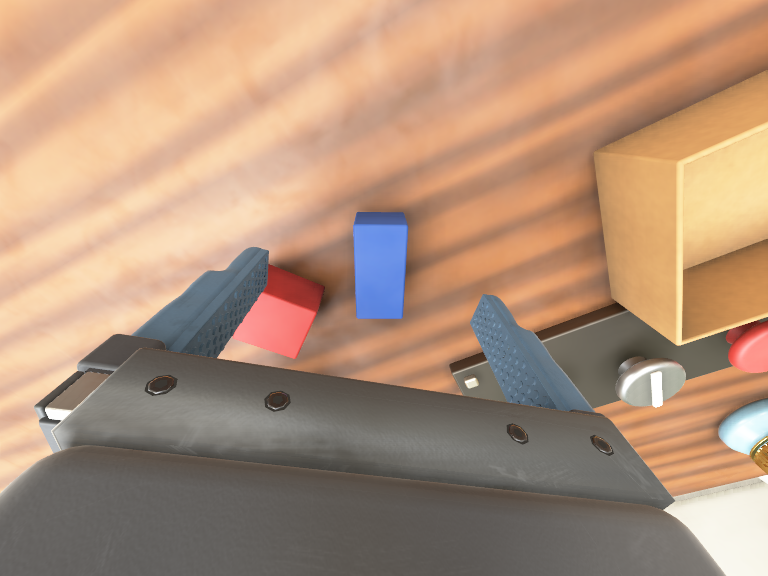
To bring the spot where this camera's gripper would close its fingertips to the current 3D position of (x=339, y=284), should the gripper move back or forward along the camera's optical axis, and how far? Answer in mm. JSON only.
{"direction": "forward", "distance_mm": 52}

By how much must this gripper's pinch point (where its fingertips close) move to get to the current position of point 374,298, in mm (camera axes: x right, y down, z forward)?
(-2, 6, 26)

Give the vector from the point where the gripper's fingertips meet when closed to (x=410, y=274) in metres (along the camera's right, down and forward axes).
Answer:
(0.022, -0.010, 0.050)

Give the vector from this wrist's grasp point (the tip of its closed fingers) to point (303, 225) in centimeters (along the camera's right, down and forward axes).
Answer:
(-4.7, -4.0, 3.1)

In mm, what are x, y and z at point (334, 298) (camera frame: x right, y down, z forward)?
(-36, 8, 211)

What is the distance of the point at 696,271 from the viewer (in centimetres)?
19.8

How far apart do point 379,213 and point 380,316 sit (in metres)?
0.064

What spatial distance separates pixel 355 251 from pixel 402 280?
0.033 m

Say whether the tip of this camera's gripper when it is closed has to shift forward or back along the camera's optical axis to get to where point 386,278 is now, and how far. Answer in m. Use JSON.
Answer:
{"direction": "forward", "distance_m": 0.020}

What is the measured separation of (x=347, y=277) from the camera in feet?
0.665

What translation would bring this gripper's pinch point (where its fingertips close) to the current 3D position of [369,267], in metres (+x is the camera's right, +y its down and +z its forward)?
(-0.005, -0.012, 0.016)

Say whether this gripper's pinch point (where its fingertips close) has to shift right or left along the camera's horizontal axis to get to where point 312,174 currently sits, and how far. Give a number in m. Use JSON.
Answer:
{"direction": "left", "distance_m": 0.038}

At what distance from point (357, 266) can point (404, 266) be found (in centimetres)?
2.7

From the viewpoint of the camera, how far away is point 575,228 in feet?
0.620

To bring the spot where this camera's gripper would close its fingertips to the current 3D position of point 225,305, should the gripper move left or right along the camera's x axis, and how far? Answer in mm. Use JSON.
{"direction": "left", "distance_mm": 51}

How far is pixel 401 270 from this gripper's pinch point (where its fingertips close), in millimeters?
25

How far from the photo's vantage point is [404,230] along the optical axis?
6.23 inches

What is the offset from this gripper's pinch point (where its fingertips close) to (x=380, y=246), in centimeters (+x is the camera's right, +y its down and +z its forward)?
(0.2, -2.4, 1.0)

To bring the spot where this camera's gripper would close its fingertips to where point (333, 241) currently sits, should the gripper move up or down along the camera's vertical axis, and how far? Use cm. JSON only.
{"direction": "up", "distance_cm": 3.1}

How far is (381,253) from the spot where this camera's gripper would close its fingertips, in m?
0.023
